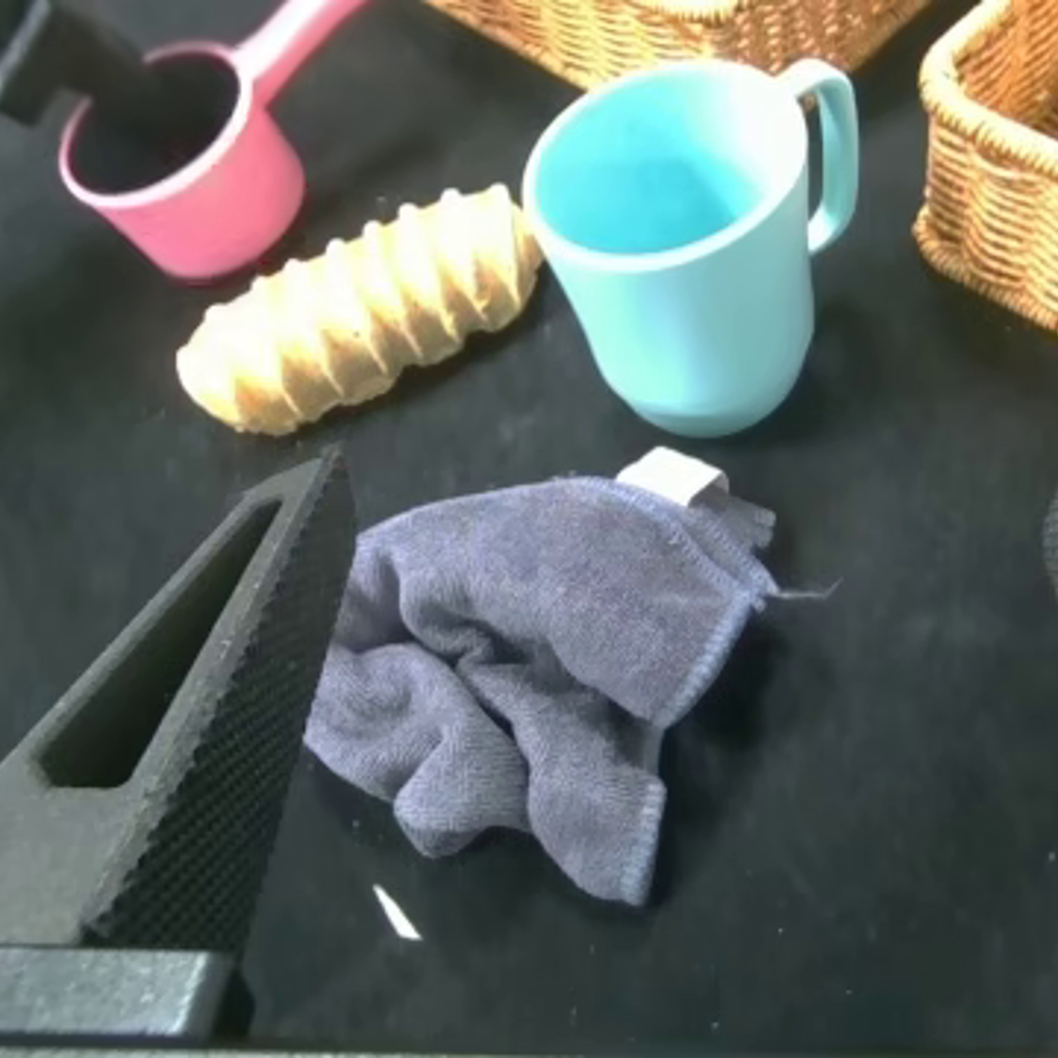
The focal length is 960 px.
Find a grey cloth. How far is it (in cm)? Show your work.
Position in the image: (533, 677)
Opposite edges: (420, 852), (662, 448)
Apparent size = sqrt((662 - 420)^2 + (852 - 448)^2) = 471 px
Actual size ≈ 13.6 cm
Distance = focal length * actual size / apparent size = 960 * 13.6 / 471 = 27.7 cm
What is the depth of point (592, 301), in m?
0.270
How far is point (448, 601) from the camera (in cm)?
25.9
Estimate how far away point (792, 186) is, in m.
0.249
